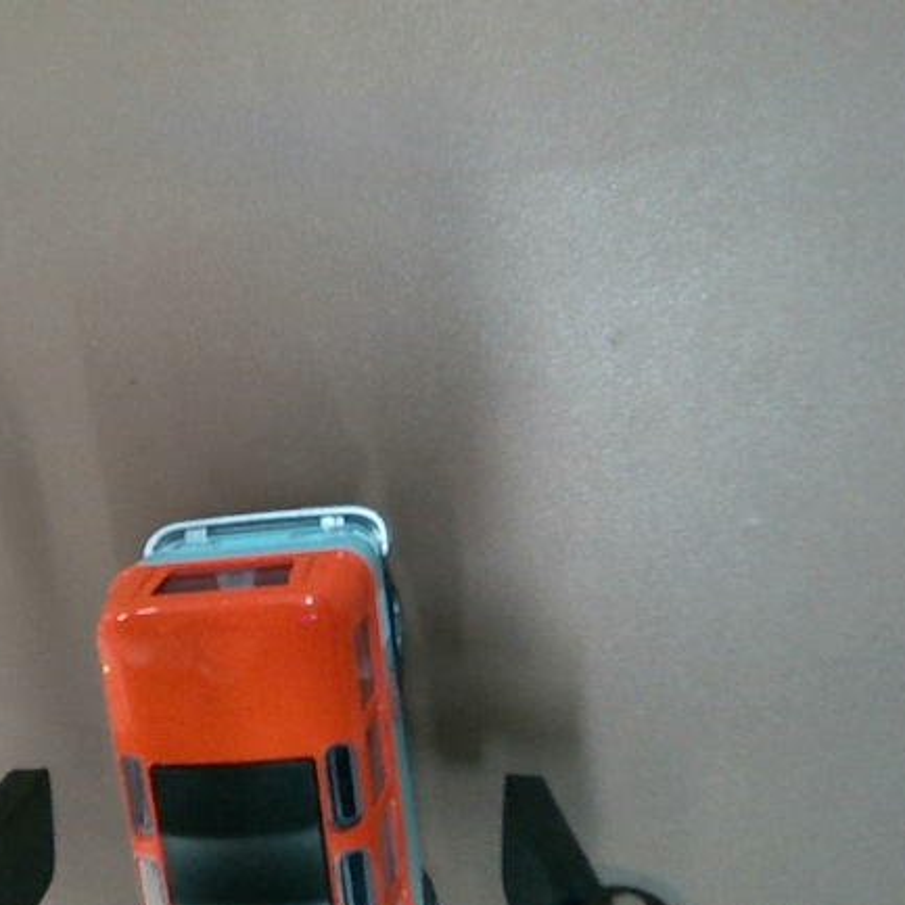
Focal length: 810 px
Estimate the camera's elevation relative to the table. 0.17 m
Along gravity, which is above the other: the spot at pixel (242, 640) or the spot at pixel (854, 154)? the spot at pixel (242, 640)
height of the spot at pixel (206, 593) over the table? 0.05 m
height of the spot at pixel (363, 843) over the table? 0.05 m
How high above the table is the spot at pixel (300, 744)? 0.05 m
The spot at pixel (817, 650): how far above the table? 0.00 m
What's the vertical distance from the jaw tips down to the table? 0.02 m
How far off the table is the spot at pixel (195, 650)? 0.05 m
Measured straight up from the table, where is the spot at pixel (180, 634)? 0.05 m
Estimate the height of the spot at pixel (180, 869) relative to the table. 0.05 m
